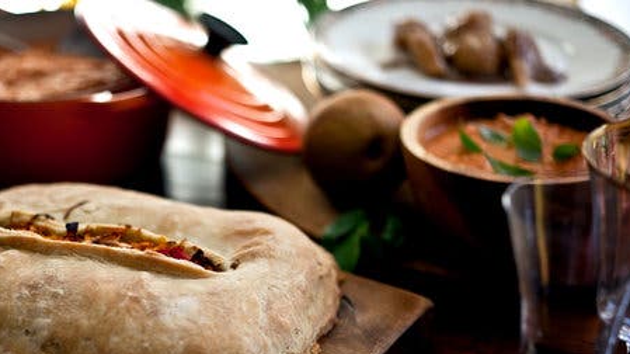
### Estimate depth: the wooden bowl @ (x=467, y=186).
The distance from the camera to the wooden bowl @ (x=467, y=186) is 0.976 m.

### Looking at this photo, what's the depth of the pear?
Looking through the camera, the pear is about 1.092 m away.

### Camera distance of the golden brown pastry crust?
From the viewpoint of this photo, the golden brown pastry crust is 0.860 m away.

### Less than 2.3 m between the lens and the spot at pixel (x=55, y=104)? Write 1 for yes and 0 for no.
1

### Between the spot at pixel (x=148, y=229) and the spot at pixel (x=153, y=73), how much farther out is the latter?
Seen from the camera, the spot at pixel (x=153, y=73) lies further off than the spot at pixel (x=148, y=229) by about 0.190 m.

